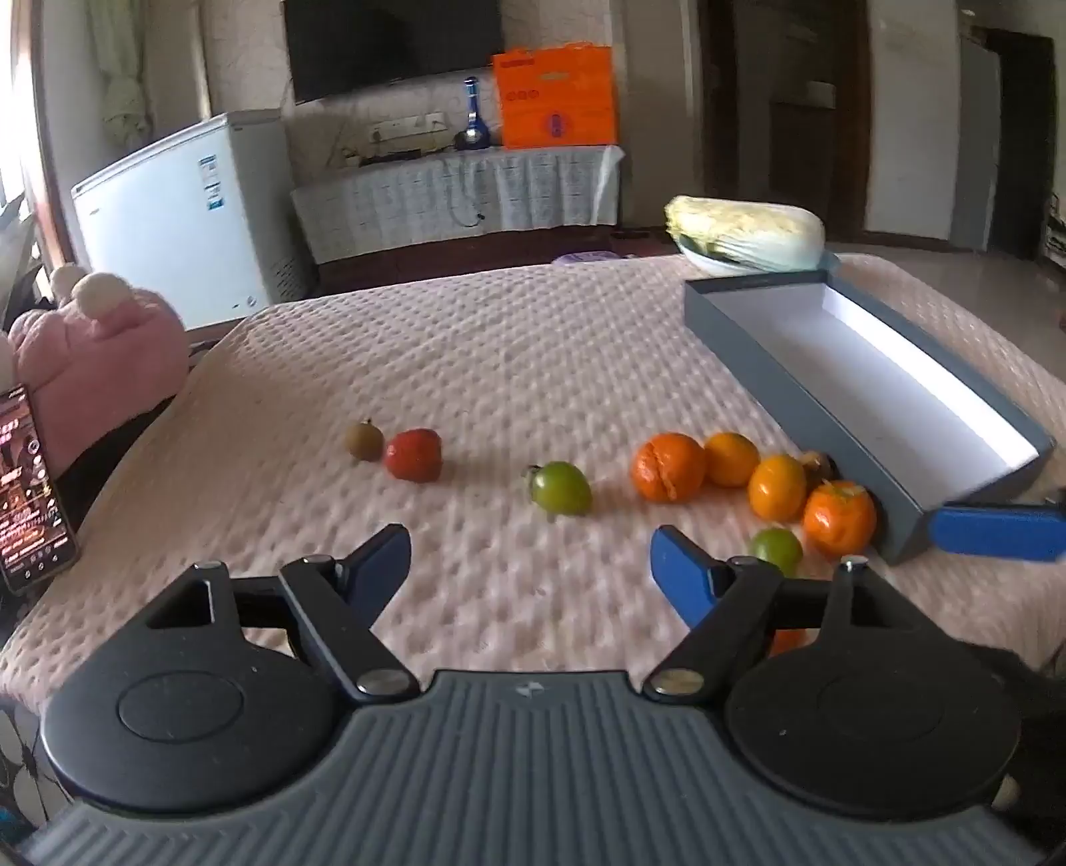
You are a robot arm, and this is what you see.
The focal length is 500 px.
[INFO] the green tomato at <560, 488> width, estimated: 31 mm
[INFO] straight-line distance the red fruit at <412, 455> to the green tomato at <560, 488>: 89 mm
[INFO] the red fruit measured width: 34 mm
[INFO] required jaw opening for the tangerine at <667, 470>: 40 mm
